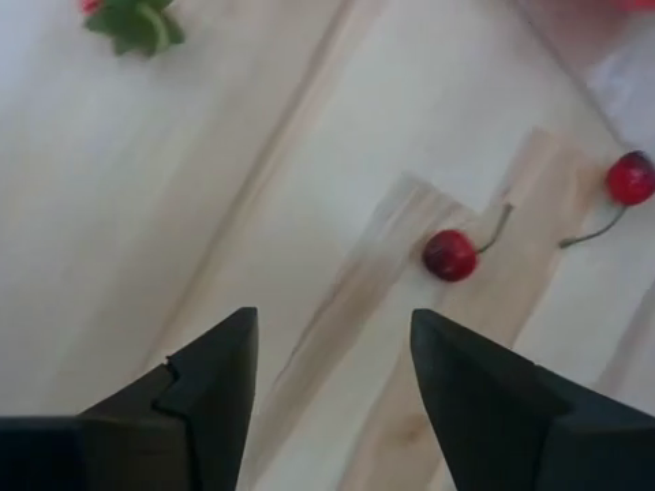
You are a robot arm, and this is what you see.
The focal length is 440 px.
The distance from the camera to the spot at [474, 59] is 20.8 cm.
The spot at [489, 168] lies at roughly 20.9 cm from the camera.
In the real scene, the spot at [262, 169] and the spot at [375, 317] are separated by 8.4 cm, point to point.
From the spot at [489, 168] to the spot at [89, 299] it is 19.0 cm.
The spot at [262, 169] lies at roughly 19.7 cm from the camera.
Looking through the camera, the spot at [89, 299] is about 18.8 cm away.
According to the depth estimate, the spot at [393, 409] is 20.4 cm from the camera.
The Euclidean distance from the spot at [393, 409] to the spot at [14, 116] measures 21.5 cm.
